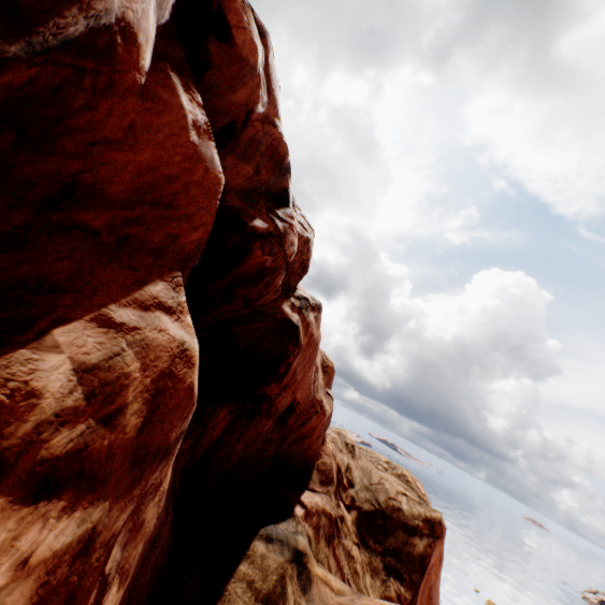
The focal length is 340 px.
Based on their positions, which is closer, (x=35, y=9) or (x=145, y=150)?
(x=35, y=9)

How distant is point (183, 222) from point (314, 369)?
8381 millimetres

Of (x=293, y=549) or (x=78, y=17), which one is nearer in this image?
(x=78, y=17)

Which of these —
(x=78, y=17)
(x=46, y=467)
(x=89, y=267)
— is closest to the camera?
(x=78, y=17)

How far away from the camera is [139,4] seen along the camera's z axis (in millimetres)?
3338

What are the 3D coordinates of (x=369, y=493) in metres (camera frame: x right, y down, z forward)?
(3.00, 8.74, 15.69)

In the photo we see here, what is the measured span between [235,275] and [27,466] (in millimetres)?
5997

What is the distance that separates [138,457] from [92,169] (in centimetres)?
336

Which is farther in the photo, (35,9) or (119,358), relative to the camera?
(119,358)

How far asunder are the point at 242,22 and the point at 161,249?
4.12 m

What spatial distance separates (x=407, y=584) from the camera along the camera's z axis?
12772mm

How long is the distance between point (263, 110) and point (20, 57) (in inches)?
214

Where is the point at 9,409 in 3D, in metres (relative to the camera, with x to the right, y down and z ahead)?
(-2.24, 0.82, 2.55)

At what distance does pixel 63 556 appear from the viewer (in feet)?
9.34

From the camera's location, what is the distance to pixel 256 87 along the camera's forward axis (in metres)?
6.66

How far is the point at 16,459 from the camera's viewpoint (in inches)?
101

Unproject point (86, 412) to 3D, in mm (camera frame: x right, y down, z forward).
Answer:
(-2089, 1058, 3240)

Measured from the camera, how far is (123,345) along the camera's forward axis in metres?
3.81

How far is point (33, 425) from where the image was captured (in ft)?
8.93

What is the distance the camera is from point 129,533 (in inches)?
166

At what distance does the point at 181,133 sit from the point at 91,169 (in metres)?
1.26

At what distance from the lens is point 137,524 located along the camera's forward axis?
437 centimetres

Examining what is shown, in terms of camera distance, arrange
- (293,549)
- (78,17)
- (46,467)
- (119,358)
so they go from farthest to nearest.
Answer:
(293,549) > (119,358) > (46,467) > (78,17)
